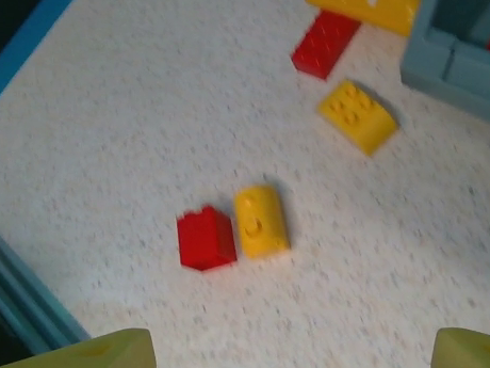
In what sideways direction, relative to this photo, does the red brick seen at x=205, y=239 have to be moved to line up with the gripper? right
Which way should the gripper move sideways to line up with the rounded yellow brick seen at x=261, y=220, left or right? left
